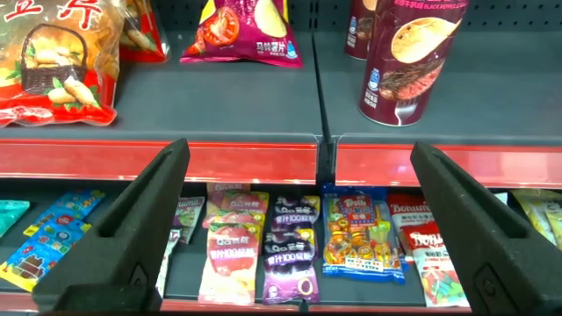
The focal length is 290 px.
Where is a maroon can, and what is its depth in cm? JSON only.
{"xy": [416, 23], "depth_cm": 22.4}
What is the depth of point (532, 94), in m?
0.322
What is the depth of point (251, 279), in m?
0.560
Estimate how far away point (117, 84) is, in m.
0.312
